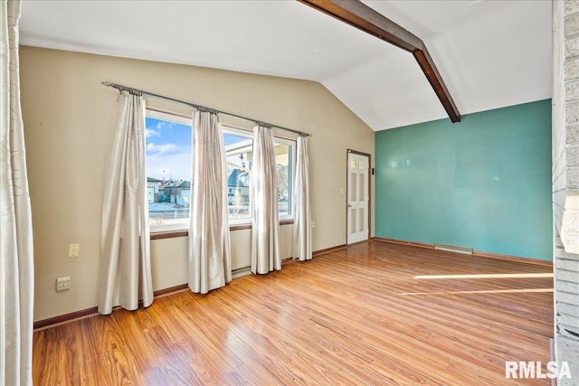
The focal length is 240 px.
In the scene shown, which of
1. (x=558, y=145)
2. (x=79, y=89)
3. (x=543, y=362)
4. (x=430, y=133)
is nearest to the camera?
(x=558, y=145)

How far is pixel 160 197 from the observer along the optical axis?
2.81m

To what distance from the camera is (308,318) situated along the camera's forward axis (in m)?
2.22

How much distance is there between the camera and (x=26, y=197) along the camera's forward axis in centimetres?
114

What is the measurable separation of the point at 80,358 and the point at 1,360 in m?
0.92

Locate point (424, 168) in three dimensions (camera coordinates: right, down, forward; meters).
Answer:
(2.83, -0.51, 5.12)

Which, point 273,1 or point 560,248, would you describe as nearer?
point 560,248

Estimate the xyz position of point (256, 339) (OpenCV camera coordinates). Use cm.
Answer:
(-26, 114, 190)

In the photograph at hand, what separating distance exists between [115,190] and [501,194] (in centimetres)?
569

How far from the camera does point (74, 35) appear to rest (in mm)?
1927

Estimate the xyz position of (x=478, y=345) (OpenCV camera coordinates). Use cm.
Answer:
(141, 114, 183)

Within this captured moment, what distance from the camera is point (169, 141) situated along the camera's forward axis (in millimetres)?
2881

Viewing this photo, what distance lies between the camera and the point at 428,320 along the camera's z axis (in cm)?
218

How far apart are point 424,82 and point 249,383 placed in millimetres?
4612

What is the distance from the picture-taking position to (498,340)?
6.20 ft

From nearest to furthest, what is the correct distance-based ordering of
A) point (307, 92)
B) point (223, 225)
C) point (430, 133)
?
point (223, 225), point (307, 92), point (430, 133)

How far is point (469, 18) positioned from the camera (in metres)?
2.71

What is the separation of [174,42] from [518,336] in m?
3.81

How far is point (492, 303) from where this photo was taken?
254 centimetres

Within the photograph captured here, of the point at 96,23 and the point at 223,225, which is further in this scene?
the point at 223,225

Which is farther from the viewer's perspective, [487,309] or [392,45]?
[392,45]

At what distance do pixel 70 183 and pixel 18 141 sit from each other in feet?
4.23

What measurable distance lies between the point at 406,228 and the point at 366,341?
4.03m
